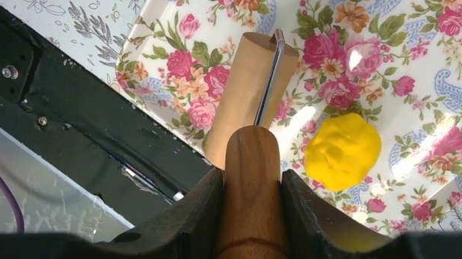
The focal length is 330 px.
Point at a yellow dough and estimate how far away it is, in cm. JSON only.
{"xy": [342, 150], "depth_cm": 22.6}
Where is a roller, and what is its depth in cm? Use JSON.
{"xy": [244, 91], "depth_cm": 20.7}
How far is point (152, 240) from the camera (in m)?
0.07
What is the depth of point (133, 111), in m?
0.31
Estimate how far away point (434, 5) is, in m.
0.23
